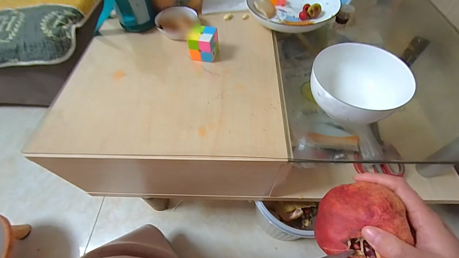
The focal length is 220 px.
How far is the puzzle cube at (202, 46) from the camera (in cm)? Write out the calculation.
Opposite edges: (202, 25), (202, 61)
Real size ~ 7.5 cm
Size in pixels = 61 - 25 = 36 px
Depth = focal length * real size / size in pixels = 220 * 7.5 / 36 = 45.8 cm
